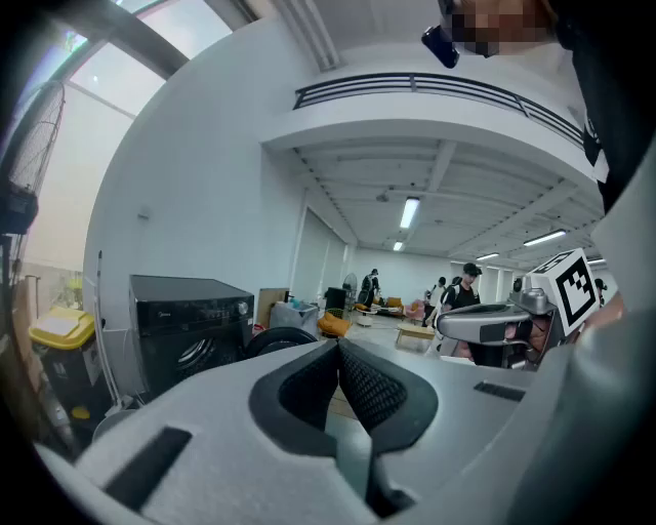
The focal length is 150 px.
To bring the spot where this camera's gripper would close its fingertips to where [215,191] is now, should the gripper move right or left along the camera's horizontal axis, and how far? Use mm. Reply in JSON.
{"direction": "left", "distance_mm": 1070}

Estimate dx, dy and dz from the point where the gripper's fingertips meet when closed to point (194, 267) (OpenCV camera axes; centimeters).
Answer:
(-119.0, -1.0, 95.8)

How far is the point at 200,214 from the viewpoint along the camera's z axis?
105.8 cm

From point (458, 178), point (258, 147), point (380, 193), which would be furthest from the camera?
point (380, 193)

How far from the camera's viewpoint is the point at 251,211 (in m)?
1.59

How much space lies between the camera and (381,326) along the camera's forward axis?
393.5cm

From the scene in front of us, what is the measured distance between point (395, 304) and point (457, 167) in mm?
4468

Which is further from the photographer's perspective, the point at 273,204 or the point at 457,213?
the point at 457,213

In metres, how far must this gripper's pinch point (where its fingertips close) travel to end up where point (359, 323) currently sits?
4.26

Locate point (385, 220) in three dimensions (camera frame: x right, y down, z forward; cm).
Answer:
(139.5, -107.5, 386.0)

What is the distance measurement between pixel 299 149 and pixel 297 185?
0.58 meters

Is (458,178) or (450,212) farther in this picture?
(450,212)

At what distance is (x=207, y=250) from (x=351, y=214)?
3.47 metres

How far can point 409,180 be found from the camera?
83.77 inches

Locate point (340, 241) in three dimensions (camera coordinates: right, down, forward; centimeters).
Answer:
(27.7, -68.3, 509.8)

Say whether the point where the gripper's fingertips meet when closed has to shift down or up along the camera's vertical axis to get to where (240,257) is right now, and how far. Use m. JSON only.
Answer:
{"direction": "up", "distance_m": 0.098}

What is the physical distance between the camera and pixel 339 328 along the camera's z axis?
225.2cm

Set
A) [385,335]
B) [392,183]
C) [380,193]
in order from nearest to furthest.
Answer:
[392,183], [380,193], [385,335]

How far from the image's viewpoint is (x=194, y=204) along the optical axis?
0.99 meters

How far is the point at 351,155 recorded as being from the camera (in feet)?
6.16

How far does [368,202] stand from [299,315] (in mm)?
2608

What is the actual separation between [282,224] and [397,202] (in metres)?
2.22

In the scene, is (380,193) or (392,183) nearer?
(392,183)

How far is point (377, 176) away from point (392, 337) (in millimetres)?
3334

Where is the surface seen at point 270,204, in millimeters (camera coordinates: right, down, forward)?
(-799, -737, 1839)

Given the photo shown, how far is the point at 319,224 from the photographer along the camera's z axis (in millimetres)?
3432

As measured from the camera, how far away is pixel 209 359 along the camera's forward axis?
0.61m
